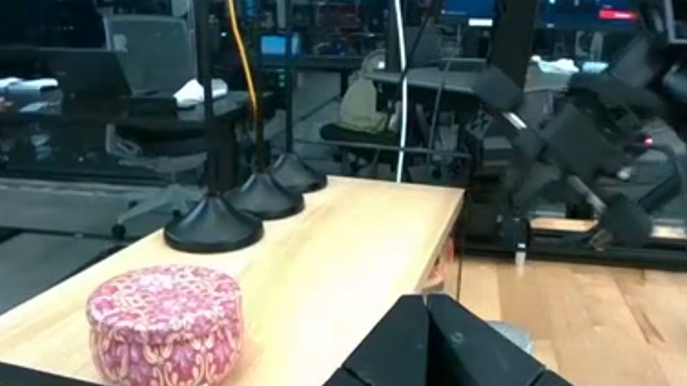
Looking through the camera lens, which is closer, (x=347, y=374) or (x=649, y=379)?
(x=347, y=374)

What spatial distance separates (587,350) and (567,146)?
217 millimetres

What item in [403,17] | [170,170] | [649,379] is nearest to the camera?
[649,379]

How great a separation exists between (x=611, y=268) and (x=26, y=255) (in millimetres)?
2687

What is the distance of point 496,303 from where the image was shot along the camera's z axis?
64.4 cm

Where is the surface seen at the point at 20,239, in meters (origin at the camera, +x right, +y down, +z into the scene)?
(-1.575, 0.229, 2.923)

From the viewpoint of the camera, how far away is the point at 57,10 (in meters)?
3.546

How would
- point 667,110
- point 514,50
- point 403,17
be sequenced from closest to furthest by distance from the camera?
point 667,110
point 514,50
point 403,17

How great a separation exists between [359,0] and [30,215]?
7.233 ft

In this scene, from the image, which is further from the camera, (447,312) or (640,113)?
(640,113)

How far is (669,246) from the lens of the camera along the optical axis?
0.764 metres

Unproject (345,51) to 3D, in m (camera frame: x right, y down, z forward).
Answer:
(0.015, -0.843, 3.575)

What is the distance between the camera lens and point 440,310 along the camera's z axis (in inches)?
3.78

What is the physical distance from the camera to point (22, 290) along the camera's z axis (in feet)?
7.887

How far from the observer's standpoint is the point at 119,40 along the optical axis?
7.661 feet

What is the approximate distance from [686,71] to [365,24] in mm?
3259

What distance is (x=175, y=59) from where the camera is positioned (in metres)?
2.380

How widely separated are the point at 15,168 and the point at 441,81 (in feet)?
10.254

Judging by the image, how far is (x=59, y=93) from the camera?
2.383 m

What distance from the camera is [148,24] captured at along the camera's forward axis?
2.368 meters

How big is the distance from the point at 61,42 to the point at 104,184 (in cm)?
87.2

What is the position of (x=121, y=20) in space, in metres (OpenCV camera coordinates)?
(-0.861, -0.667, 2.346)

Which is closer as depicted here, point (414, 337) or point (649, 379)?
point (414, 337)
